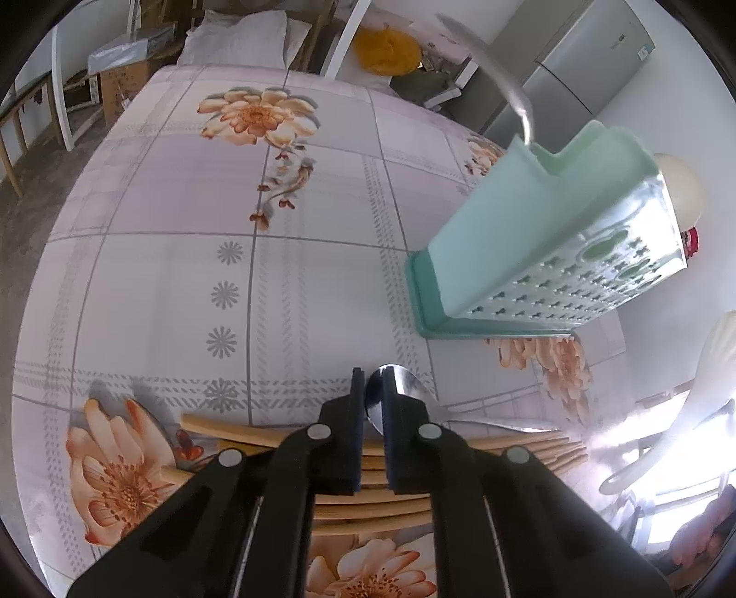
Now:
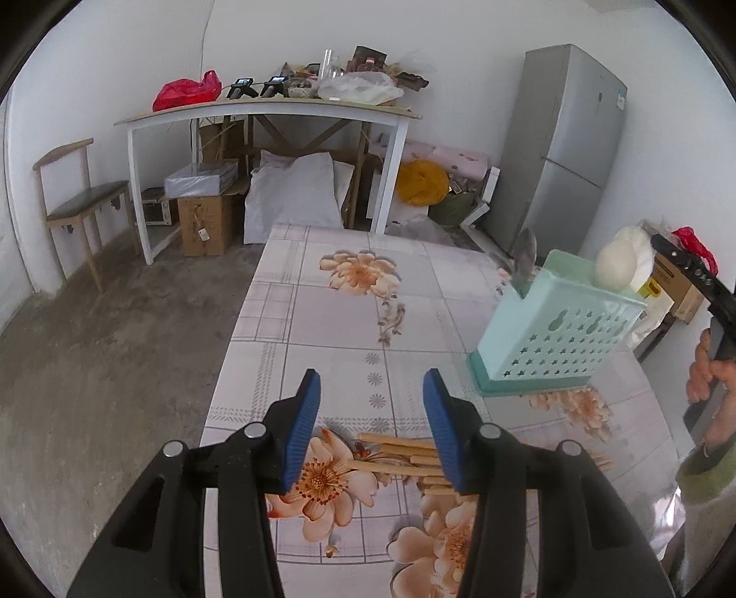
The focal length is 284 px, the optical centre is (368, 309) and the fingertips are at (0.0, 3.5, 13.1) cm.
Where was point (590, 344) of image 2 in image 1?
[610, 291]
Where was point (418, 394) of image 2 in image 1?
[304, 328]
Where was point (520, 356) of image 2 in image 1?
[513, 288]
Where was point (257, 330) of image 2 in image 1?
[77, 217]
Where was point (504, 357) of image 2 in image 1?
[481, 284]
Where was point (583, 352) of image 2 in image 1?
[595, 298]
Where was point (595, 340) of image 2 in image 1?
[618, 288]
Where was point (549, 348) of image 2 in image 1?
[562, 285]
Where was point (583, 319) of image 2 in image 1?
[629, 256]
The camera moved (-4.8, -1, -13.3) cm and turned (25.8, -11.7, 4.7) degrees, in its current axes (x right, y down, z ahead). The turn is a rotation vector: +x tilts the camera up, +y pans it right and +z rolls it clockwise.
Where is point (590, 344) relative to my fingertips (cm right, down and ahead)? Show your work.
In image 1: (610, 291)
Lens distortion: significant, but it mostly cancels in the depth
Corrected for the turn = (610, 291) rotated by (-25.8, 11.7, -4.7) degrees = (760, 407)
Disparity in x = 760 - 590 = 170 px
Pixels from centre = 760 - 368 = 392 px
Depth = (focal length * move right - pixels from centre * move ahead) / disparity = (284 * (-4.8) - 392 * (-13.3)) / 170 = (-1363.2 - (-5213.6)) / 170 = 3850.4 / 170 = 22.6 cm
Right of the camera: about 23.1 cm
Down from the camera: about 3.7 cm
From the fingertips = (right, down, depth) - fingertips = (23.1, 3.7, 22.6) - (0.0, 3.5, 13.1) = (23.1, 0.2, 9.5) cm
If I closed now, would that point be between the fingertips? no
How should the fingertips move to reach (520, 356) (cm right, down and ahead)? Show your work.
In image 1: (513, 288)
Lens distortion: too large to triangulate
Depth: about 22.9 cm
Right of the camera: about 13.9 cm
Down from the camera: about 4.3 cm
From the fingertips = (right, down, depth) - fingertips = (13.9, 4.3, 22.9) - (0.0, 3.5, 13.1) = (13.9, 0.8, 9.8) cm
If I closed now, would that point be between the fingertips? no
